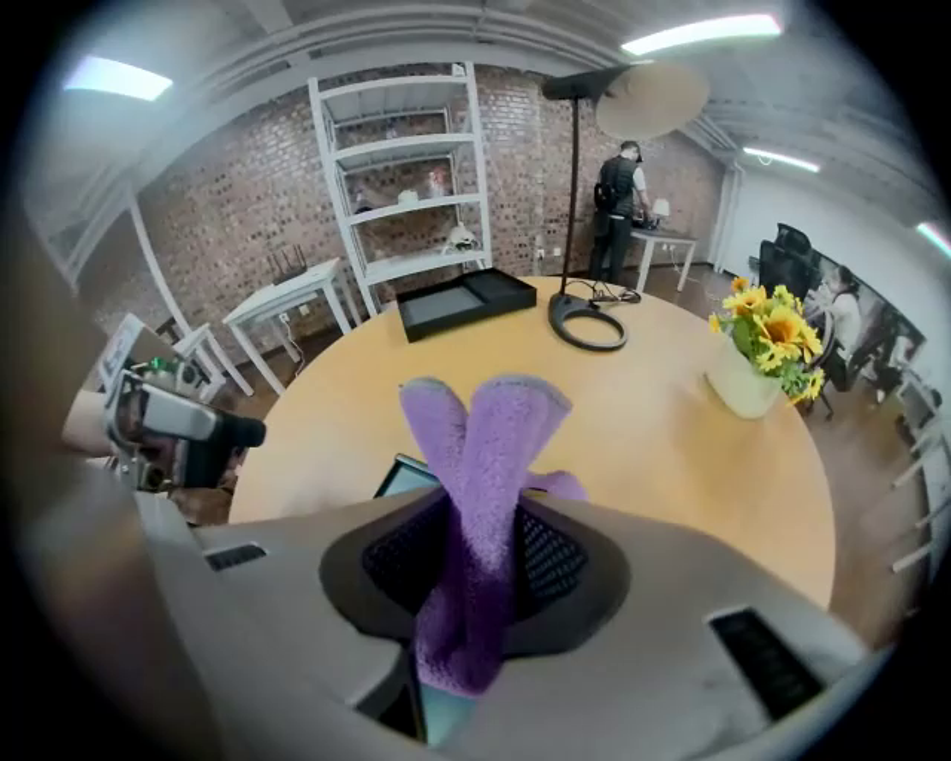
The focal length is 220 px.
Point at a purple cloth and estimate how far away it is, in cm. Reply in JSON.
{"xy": [480, 455], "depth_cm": 8.7}
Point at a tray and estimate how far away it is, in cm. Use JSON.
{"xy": [473, 298], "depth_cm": 56.4}
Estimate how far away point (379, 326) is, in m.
0.522
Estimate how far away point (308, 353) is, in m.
1.993
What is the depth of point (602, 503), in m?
0.190
